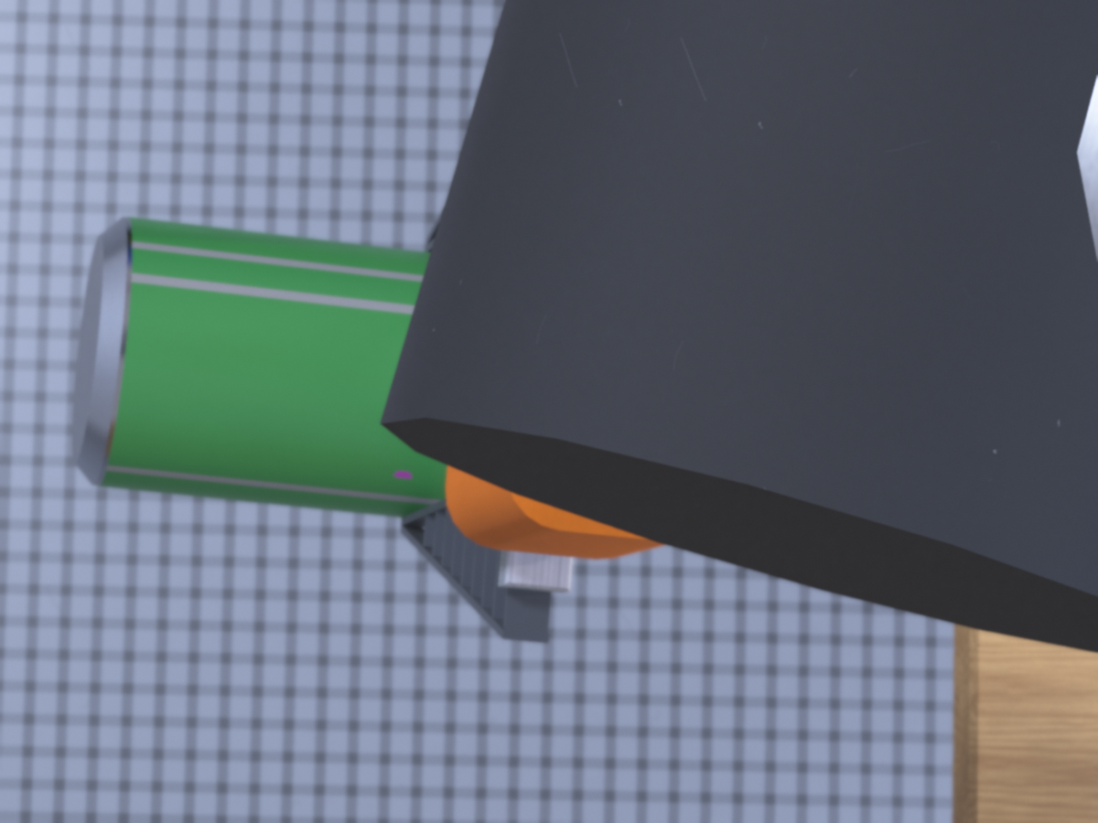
| farther of the point at (x=965, y=74) and the point at (x=569, y=561) | the point at (x=569, y=561) |
| distance from camera to the point at (x=882, y=785) | 1.66 m |
| the point at (x=687, y=752) depth from viewpoint | 1.66 m |
| point-to-point distance the point at (x=569, y=561)–the point at (x=882, y=785) | 1.09 m |
| further back: the point at (x=835, y=561) or the point at (x=839, y=691) | the point at (x=839, y=691) |
| the point at (x=687, y=752) to the point at (x=835, y=561) dist | 1.25 m |
| the point at (x=653, y=14) distance from viewpoint | 0.38 m |
